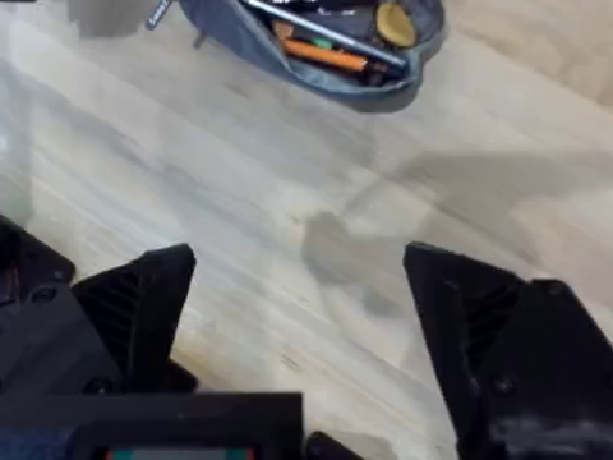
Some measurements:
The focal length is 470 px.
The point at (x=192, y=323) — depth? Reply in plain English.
Its depth is about 0.475m.
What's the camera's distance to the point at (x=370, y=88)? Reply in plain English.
Its depth is about 0.338m.
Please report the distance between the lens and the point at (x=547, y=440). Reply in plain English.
I'd say 0.098m.
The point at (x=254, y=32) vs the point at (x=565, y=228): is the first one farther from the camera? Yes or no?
No
